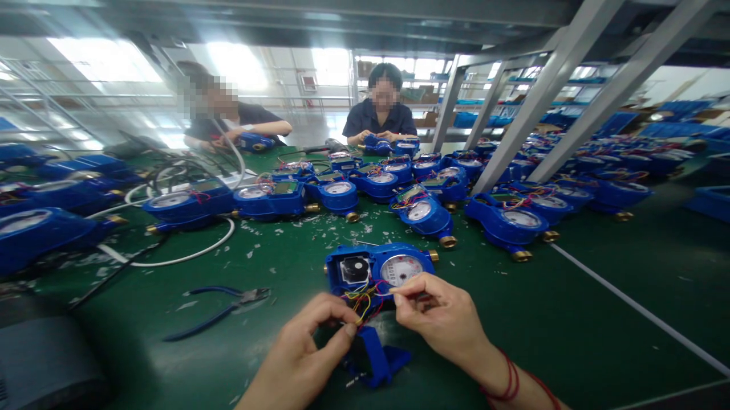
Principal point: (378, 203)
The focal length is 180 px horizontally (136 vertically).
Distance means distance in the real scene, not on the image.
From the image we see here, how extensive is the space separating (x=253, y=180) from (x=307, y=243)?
1.354 feet

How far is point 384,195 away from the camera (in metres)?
0.476

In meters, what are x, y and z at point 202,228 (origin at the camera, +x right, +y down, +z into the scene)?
(-0.420, 0.079, 0.421)

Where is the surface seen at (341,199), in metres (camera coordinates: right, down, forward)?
(-0.083, -0.013, 0.403)

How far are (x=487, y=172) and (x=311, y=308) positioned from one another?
48.5 centimetres

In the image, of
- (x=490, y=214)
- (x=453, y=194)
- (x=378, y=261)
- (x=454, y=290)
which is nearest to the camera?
(x=454, y=290)

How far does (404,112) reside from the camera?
108.2 centimetres

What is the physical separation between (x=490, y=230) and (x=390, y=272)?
0.803 feet

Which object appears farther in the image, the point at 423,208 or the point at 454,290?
the point at 423,208

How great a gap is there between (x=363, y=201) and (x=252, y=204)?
0.268m

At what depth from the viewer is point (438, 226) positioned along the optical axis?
1.142 feet

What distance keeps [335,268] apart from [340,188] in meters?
0.248

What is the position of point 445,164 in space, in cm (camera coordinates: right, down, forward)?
(23.6, -18.4, 61.8)

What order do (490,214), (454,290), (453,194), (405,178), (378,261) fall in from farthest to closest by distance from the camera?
1. (405,178)
2. (453,194)
3. (490,214)
4. (378,261)
5. (454,290)

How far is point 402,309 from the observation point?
6.74 inches

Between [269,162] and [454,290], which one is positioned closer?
[454,290]

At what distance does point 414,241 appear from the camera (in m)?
0.390

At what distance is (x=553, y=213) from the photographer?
37.4 centimetres

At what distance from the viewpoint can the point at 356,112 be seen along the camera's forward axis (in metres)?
1.044

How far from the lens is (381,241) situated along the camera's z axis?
39.1 centimetres

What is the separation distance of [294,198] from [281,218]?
121 millimetres

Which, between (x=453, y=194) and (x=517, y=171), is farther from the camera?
(x=517, y=171)

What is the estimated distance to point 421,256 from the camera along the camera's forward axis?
24.3 centimetres
